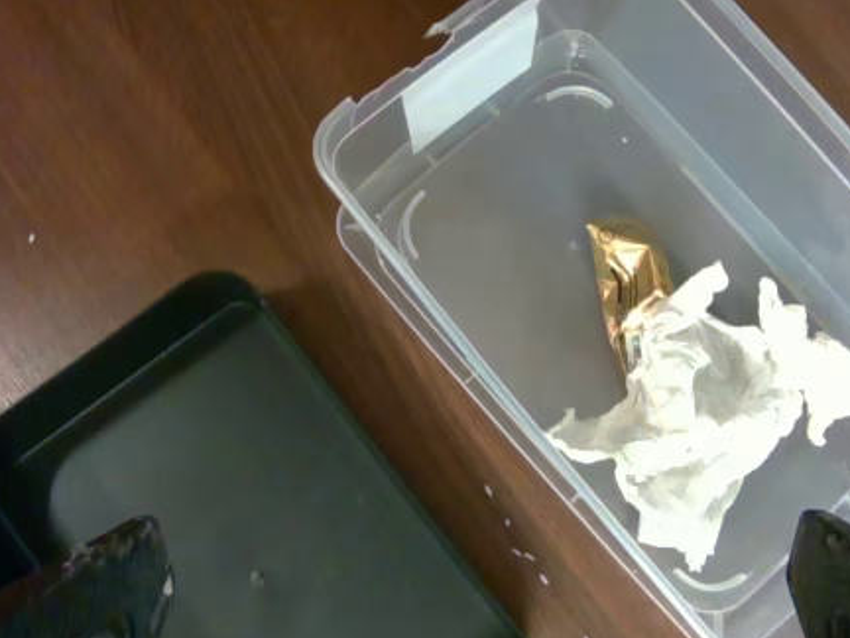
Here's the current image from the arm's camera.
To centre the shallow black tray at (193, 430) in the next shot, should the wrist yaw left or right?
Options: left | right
left

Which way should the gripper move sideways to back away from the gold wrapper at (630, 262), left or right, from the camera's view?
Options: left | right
left

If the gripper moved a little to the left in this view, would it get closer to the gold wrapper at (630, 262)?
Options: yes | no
no

